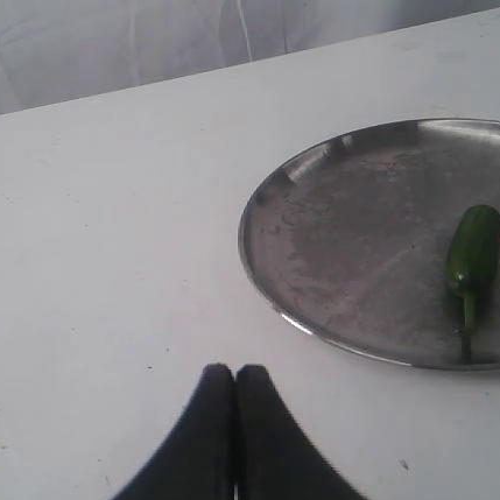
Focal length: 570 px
Which way is the plate at x=357, y=233 from the fingertips, left or right, and how far, in centimeters? Just the number. Positive means right.
Answer: +8.6
In the direction the fingers point, how far is the plate at x=357, y=233 ahead of the jaws, in centimeters? Just the number.
Answer: 26.7
